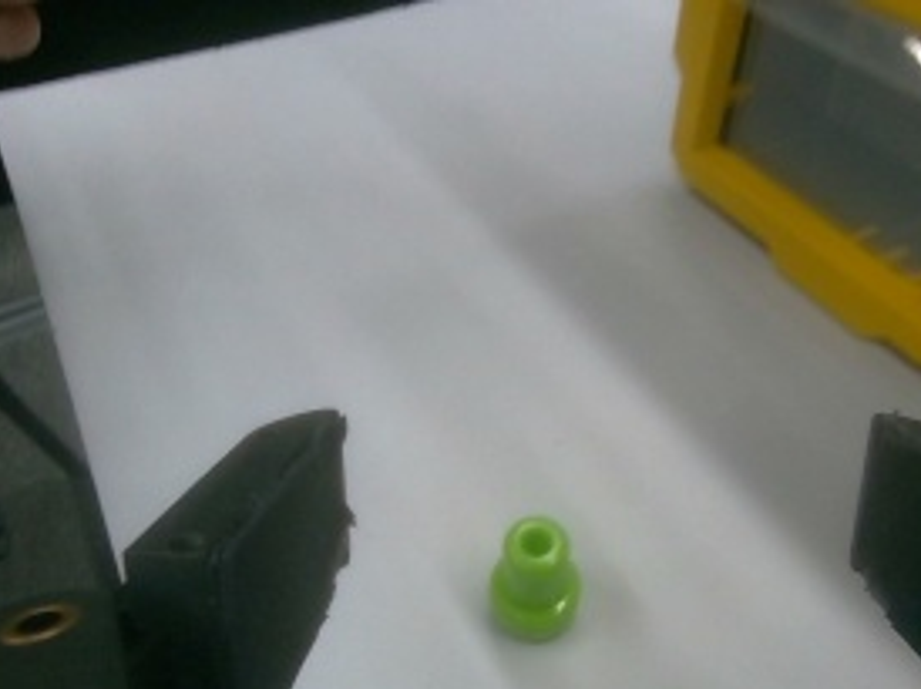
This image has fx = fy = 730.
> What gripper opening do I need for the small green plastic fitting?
2.4 centimetres.
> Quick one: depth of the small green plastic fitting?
19.2 centimetres.
